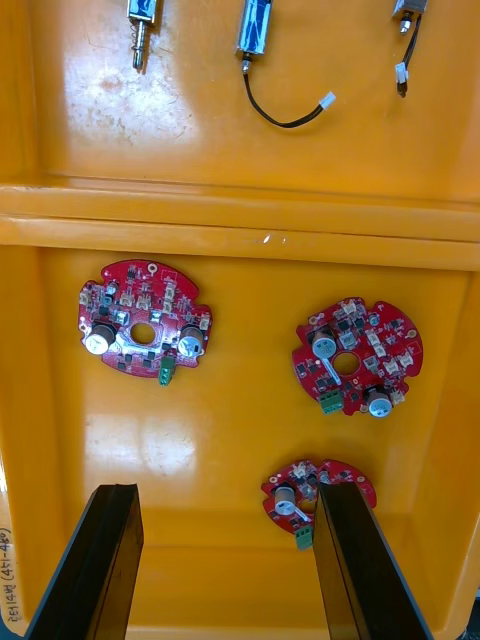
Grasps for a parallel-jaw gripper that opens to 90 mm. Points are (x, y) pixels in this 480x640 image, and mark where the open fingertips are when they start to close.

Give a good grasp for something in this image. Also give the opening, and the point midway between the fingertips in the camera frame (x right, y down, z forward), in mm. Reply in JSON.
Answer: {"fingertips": [[330, 418], [437, 368]], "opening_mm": 88, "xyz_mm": [116, 64, 297]}

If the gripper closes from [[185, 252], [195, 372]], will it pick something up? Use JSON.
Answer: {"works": true}

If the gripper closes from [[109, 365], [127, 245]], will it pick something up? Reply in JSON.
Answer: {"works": true}

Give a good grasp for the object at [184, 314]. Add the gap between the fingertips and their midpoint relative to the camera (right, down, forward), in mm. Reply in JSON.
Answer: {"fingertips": [[98, 357], [132, 242]], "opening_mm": 89, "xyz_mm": [-80, -5, 273]}

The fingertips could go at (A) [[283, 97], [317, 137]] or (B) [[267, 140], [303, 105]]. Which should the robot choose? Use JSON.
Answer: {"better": "A", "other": "finger_hits_object"}

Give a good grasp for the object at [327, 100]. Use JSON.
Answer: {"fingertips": [[282, 147], [287, 97]]}

